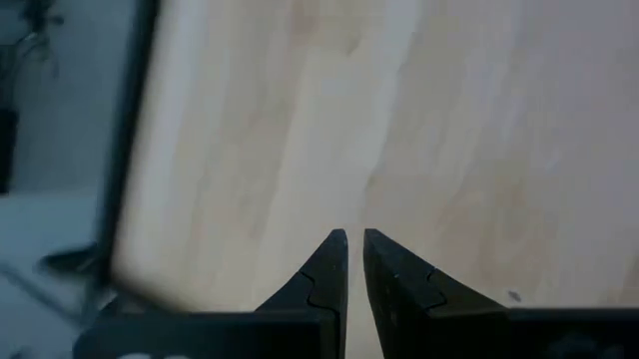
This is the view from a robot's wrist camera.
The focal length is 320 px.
Work out whether pixel (372,39) or pixel (545,62) is the more distant one. Format: JSON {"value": "pixel (372,39)"}
Based on this photo, what's the distance between pixel (381,94) and pixel (506,224) in centimeters? Format: JSON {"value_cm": 14.1}
What is the distance between the camera and pixel (444,183) in centimeters? Format: JSON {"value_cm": 25.4}
how far away is pixel (506,224) from the camera in this shot
Measure in centimeters. Format: JSON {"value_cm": 23.8}
Next, the distance between pixel (369,87) and pixel (372,39). Measure in centimeters. Format: JSON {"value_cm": 4.1}
Give me the range from the camera to pixel (381,94). Measure in centimeters. Format: JSON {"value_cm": 27.3}
